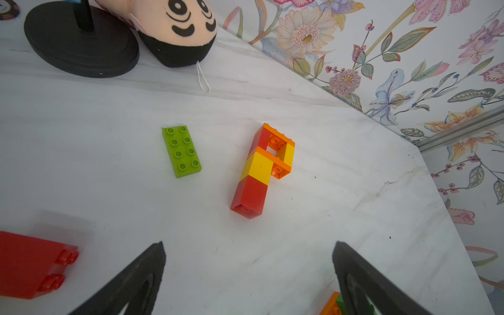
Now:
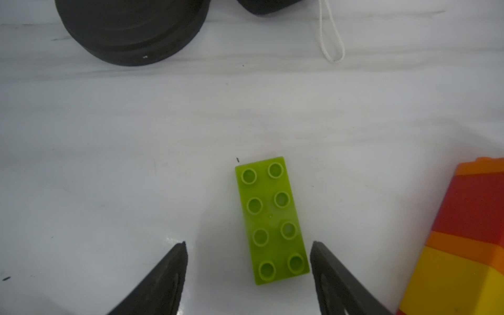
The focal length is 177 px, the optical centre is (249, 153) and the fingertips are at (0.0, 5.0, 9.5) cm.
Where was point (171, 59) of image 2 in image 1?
[117, 78]
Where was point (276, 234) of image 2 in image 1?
[185, 152]
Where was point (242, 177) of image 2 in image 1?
[167, 131]
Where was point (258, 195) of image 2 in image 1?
[175, 138]
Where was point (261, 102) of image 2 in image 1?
[172, 104]
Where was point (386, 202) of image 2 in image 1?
[231, 145]
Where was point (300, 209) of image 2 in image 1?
[195, 145]
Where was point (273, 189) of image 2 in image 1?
[182, 136]
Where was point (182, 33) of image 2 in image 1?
[125, 67]
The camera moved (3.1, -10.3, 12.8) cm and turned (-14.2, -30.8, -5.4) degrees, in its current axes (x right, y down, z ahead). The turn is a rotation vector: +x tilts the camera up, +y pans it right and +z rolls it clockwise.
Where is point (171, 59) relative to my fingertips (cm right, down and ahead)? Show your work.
Same point in image 1: (117, 78)
Lens distortion: small
Corrected for the turn = (117, 78) rotated by (14.2, 30.8, 5.4) degrees = (231, 34)
Shift in x = 231 - 171 = 60 px
Pixels from centre = 231 - 249 = -18 px
Depth = (focal length × move right - pixels from centre × move ahead) / shift = (177 × 3.1 - (-18) × 12.8) / 60 = (548.7 - (-230.4)) / 60 = 779.1 / 60 = 13.0 cm
Right of the camera ≈ -5.7 cm
Down from the camera ≈ -6.5 cm
From the fingertips = (right, down, depth) - fingertips = (-5.7, -6.5, 13.0) - (0.0, 5.0, 9.5) = (-5.7, -11.5, 3.5) cm
Would the fingertips close on that exact spot? no
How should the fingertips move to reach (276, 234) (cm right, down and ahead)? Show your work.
Same point in image 1: (185, 152)
Lens distortion: small
Corrected for the turn = (185, 152) rotated by (14.2, 30.8, 5.4) degrees = (286, 106)
Shift in y = 106 - 234 = -128 px
Pixels from centre = 106 - 153 = -47 px
Depth = (focal length × move down - pixels from centre × move ahead) / shift = (177 × (-10.3) - (-47) × 12.8) / (-128) = (-1823.1 - (-601.6)) / (-128) = -1221.5 / (-128) = 9.5 cm
Right of the camera ≈ 1.4 cm
Down from the camera ≈ 4.1 cm
From the fingertips = (right, down, depth) - fingertips = (1.4, 4.1, 9.5) - (0.0, 5.0, 9.5) = (1.4, -0.9, 0.0) cm
Would the fingertips close on that exact spot? yes
